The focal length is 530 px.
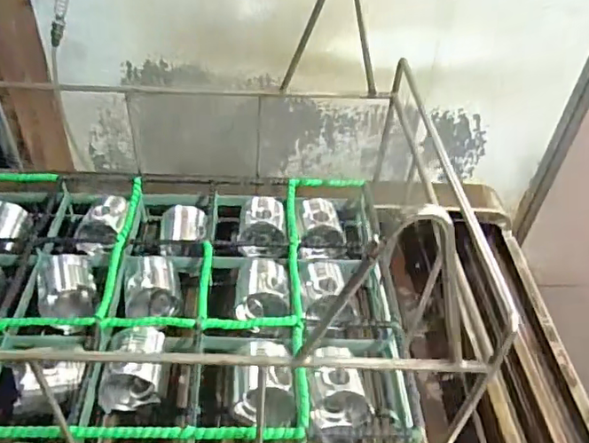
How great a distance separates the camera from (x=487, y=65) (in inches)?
58.17

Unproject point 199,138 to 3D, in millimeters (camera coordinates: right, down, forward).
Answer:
(-265, -227, 1479)

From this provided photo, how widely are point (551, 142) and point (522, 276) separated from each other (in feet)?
2.432

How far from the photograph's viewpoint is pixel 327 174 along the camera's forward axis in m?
1.599

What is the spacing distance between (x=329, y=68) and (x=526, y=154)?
24.27 inches

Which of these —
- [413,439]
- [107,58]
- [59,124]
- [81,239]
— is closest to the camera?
[413,439]

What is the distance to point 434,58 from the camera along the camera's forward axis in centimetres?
149.6

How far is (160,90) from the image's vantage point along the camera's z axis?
1402 mm

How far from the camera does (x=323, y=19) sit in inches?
55.77

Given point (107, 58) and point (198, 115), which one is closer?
point (107, 58)

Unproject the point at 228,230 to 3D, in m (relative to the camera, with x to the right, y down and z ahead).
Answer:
(-0.124, 0.018, 0.992)

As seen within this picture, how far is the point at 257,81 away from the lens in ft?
4.608

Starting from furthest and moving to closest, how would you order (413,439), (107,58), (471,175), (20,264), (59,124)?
1. (471,175)
2. (107,58)
3. (59,124)
4. (20,264)
5. (413,439)

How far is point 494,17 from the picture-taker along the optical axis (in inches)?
55.48

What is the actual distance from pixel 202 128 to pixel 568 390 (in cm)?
107.1

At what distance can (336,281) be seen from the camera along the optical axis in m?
0.788

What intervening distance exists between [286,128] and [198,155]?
0.852ft

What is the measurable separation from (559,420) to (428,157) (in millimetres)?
927

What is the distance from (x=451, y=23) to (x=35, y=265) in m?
1.174

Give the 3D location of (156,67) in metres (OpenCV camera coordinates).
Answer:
(-0.354, -0.390, 1.378)

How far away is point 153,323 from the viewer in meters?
0.697

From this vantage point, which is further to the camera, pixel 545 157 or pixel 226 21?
pixel 545 157

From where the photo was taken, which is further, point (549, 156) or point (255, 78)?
point (549, 156)
